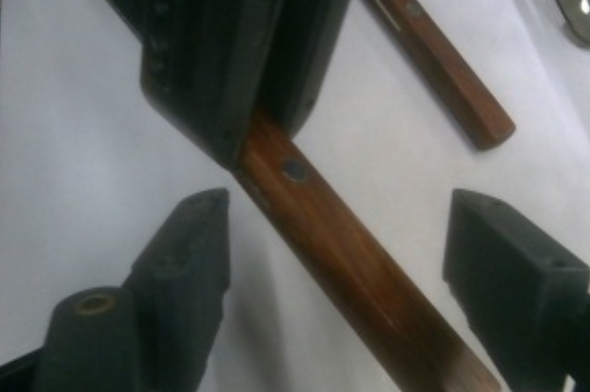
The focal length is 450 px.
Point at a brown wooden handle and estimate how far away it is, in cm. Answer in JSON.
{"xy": [488, 124], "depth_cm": 16.3}
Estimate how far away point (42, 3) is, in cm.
13.7
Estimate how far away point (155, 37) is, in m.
0.081
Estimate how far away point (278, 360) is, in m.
0.117
